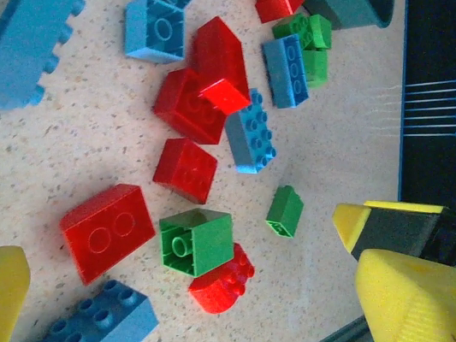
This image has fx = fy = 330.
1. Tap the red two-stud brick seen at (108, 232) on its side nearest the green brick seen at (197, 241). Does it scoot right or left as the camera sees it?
Left
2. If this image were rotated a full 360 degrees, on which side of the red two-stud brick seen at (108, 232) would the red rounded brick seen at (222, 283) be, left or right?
Right
